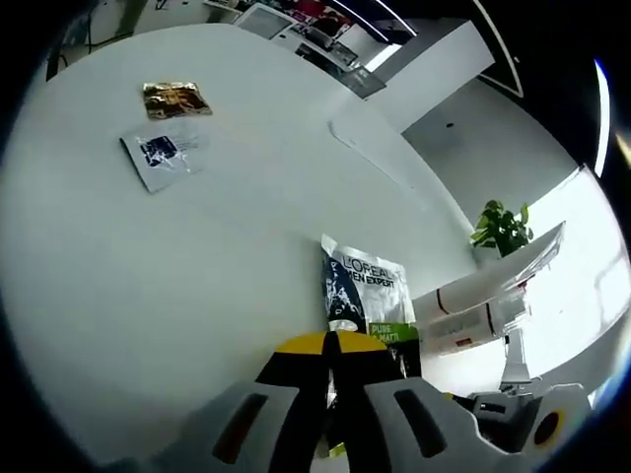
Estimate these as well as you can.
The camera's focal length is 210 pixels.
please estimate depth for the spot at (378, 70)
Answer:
It's about 2.127 m away.
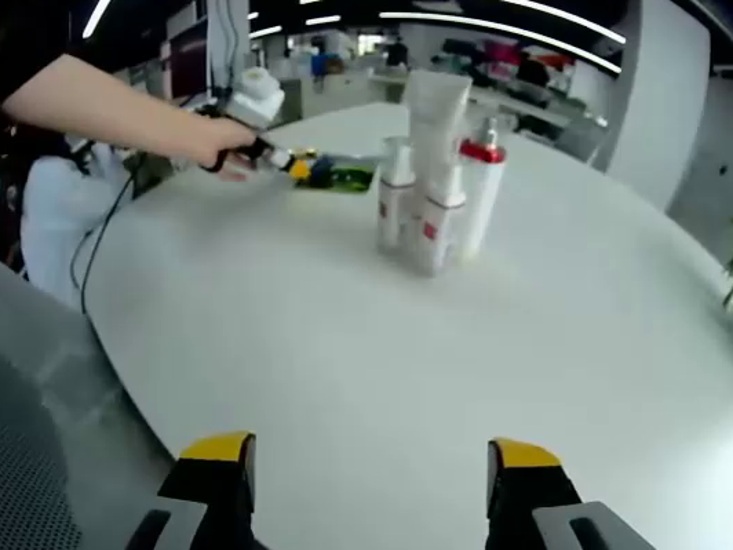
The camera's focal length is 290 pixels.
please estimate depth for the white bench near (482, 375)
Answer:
It's about 0.205 m away.
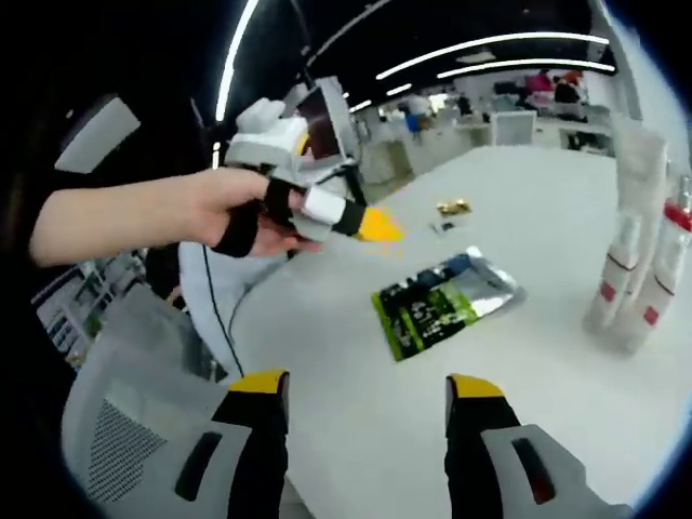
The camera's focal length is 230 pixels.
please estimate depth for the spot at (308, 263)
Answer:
It's about 0.462 m away.
